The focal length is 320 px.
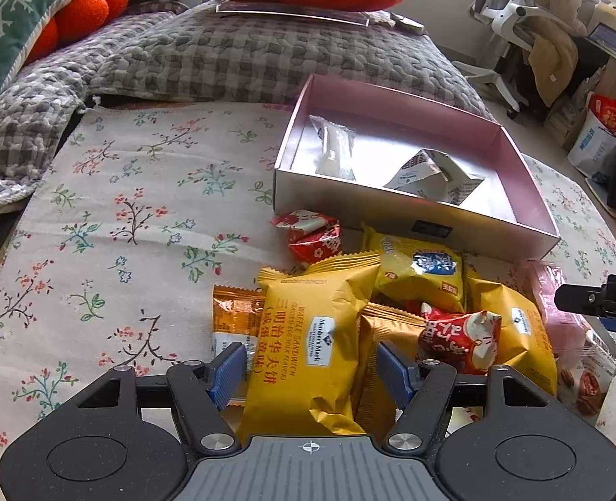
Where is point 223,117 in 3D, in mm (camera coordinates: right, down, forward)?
(-95, -150, 331)

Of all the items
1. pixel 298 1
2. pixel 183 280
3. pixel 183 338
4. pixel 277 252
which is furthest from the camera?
pixel 298 1

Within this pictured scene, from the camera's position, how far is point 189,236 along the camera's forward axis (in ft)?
0.75

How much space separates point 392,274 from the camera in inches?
8.11

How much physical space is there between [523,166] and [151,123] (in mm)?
417

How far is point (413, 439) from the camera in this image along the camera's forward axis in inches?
2.30

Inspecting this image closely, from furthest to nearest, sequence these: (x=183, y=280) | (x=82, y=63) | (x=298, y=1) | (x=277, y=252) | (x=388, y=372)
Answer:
(x=298, y=1) > (x=82, y=63) > (x=277, y=252) > (x=183, y=280) > (x=388, y=372)

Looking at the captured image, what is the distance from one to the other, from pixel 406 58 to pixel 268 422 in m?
0.44

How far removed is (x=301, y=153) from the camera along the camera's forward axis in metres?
0.30

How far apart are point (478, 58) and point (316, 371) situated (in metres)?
2.58

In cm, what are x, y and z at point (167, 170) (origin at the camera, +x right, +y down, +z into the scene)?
(-12.9, -7.5, 27.0)

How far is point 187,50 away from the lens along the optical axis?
327 mm

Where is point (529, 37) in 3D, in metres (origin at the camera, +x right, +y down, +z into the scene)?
(1.089, -1.089, 1.045)

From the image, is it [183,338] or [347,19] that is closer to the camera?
[183,338]

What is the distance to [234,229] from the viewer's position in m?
0.24

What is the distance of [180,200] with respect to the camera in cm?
25.1

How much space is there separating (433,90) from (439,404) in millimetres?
400

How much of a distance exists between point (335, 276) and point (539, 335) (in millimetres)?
136

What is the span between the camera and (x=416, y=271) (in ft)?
0.68

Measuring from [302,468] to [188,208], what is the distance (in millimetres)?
231

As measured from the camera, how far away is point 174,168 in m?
0.27

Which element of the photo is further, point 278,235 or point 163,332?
point 278,235

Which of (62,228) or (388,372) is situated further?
(62,228)
